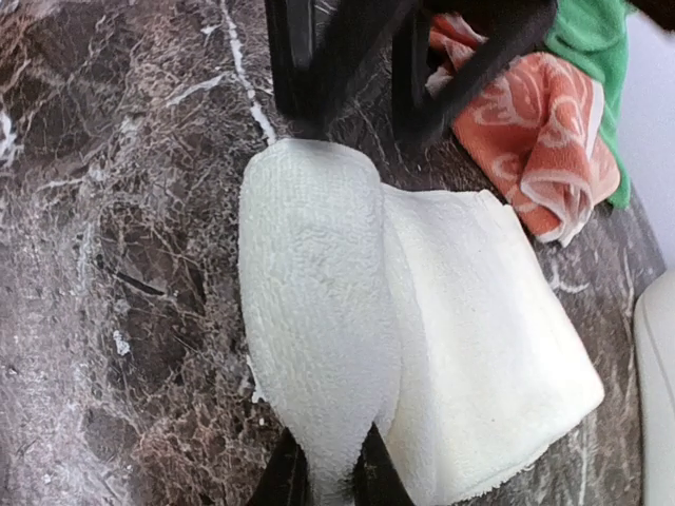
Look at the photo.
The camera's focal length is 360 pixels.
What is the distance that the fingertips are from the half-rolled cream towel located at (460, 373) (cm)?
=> Approx. 5.6 cm
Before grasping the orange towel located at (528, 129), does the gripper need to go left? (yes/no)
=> No
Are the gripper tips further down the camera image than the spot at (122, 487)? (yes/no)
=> No
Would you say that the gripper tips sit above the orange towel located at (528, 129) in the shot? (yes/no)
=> No
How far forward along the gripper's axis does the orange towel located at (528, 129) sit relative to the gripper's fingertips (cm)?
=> Approx. 14.0 cm
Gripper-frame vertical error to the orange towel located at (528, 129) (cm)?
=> 7.5 cm up
